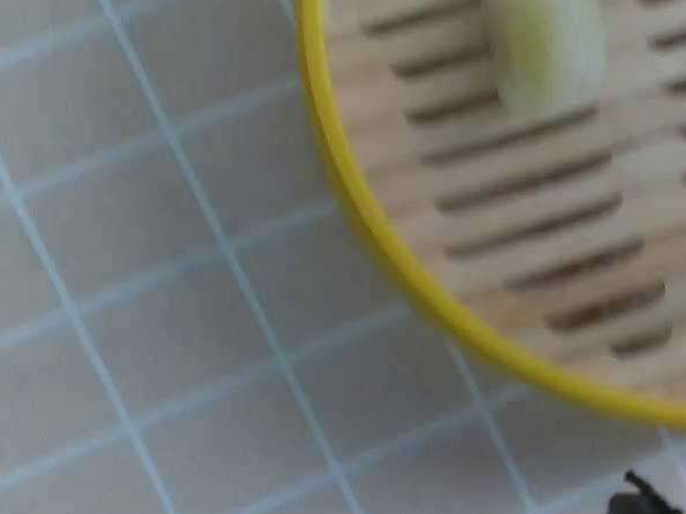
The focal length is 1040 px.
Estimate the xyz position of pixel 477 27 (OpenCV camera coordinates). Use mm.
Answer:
(37, -64, 290)

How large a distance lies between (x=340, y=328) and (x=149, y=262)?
59 mm

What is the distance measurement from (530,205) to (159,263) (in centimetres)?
11.0

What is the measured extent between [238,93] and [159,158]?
0.099 feet

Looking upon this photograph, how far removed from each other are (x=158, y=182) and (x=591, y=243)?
12.8 centimetres

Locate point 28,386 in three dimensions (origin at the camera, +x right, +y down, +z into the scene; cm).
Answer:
(-9.0, 3.8, 31.4)

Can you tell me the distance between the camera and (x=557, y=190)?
288 millimetres

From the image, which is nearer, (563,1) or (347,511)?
(563,1)

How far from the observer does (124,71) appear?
12.53 inches

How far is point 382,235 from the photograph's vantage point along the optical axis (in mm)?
258

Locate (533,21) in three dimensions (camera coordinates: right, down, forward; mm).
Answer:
(50, -62, 275)

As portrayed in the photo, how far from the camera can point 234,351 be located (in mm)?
314

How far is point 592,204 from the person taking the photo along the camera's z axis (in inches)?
11.11

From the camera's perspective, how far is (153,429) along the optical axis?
313 mm

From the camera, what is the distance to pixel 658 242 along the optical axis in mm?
284

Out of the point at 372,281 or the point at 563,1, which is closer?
the point at 563,1

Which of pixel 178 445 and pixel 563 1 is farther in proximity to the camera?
pixel 178 445

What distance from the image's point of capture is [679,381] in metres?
0.28

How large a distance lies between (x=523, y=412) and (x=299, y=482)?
0.07m

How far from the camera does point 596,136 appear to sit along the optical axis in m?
0.29

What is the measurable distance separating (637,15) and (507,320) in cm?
9.7
